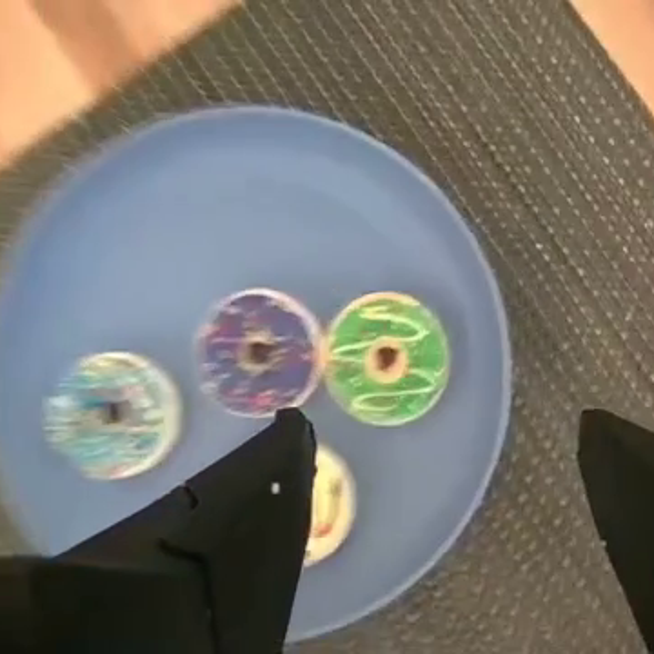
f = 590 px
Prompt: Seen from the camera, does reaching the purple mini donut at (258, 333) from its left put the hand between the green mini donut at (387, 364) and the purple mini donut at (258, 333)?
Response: no

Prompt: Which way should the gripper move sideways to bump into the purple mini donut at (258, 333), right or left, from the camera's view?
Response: left

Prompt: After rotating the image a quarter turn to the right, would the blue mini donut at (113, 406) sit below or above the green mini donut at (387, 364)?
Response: above

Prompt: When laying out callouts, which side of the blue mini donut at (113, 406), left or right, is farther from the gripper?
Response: left

